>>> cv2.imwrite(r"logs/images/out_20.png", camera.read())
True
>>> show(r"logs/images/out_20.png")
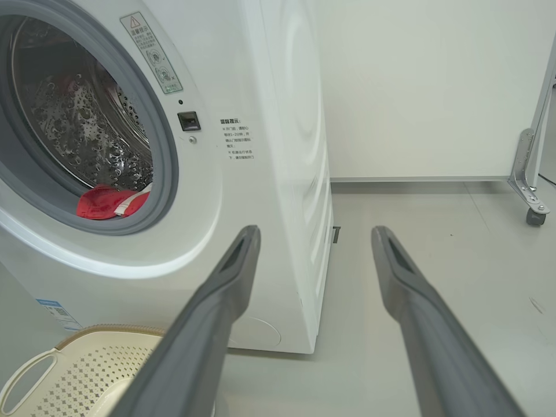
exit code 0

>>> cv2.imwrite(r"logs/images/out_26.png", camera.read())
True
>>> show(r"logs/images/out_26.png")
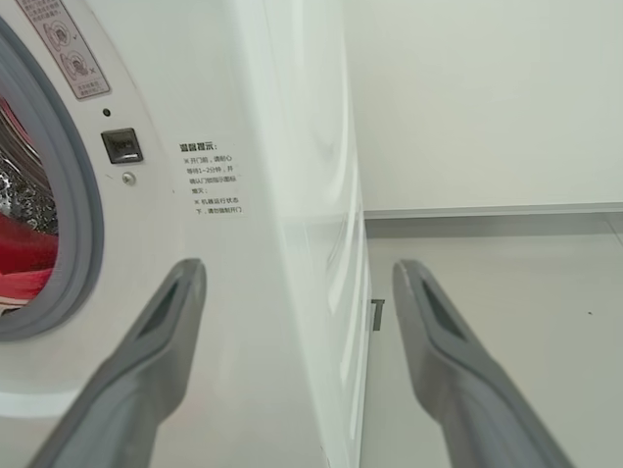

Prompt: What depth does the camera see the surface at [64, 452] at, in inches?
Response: Relative to the camera, the surface at [64, 452] sits at a depth of 2.4 in.

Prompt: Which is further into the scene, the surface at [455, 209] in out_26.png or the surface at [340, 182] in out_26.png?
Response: Between the surface at [455, 209] in out_26.png and the surface at [340, 182] in out_26.png, the greater distance from the camera belongs to the surface at [455, 209] in out_26.png.

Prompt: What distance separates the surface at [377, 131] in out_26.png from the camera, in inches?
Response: The distance between the camera and the surface at [377, 131] in out_26.png comes out to 33.6 in.

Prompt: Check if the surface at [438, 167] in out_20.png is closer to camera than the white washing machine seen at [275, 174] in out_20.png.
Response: no

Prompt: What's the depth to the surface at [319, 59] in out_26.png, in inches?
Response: The surface at [319, 59] in out_26.png is at a depth of 15.7 in.

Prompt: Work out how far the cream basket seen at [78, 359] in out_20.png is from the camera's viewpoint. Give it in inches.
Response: Seen from the camera, the cream basket seen at [78, 359] in out_20.png lies at a depth of 19.7 in.

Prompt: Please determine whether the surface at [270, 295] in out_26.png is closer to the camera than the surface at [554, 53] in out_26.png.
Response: yes

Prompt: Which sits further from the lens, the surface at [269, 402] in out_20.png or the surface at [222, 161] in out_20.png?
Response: Of the surface at [222, 161] in out_20.png and the surface at [269, 402] in out_20.png, the camera is farther from the surface at [269, 402] in out_20.png.

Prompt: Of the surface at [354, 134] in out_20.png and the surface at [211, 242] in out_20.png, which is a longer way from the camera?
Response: Between the surface at [354, 134] in out_20.png and the surface at [211, 242] in out_20.png, the object deeper in the scene is the surface at [354, 134] in out_20.png.

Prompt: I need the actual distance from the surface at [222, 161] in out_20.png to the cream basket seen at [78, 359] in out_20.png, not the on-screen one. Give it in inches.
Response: The direct distance between the surface at [222, 161] in out_20.png and the cream basket seen at [78, 359] in out_20.png works out to 17.9 in.

